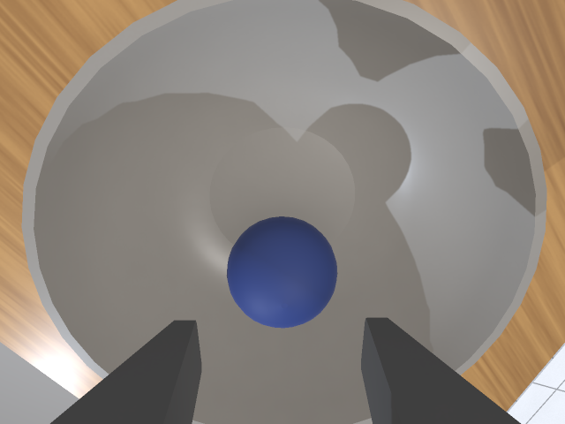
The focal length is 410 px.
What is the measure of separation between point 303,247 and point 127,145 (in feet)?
0.213

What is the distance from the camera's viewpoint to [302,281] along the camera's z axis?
0.132m

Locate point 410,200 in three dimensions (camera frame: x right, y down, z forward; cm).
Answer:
(4.8, -0.4, 15.5)

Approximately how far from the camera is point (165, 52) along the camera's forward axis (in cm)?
10.8

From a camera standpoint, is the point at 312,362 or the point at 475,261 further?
the point at 312,362

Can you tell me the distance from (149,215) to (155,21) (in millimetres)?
79

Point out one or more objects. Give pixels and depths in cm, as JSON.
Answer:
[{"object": "ball", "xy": [282, 272], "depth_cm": 13.1}, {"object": "bowl", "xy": [301, 143], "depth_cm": 15.3}]

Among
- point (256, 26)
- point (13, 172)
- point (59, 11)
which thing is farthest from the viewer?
point (13, 172)

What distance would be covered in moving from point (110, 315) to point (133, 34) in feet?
0.304

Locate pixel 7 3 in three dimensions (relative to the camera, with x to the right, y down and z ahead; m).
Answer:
(-0.089, -0.067, 0.134)

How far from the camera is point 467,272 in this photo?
143 millimetres

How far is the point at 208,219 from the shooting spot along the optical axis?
6.47 inches

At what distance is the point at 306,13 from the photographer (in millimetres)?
104

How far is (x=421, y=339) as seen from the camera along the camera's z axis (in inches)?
5.98

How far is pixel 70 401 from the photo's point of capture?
128.8cm

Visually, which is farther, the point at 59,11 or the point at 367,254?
the point at 367,254

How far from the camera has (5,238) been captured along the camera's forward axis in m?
0.169

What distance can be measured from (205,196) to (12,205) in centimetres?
7.6
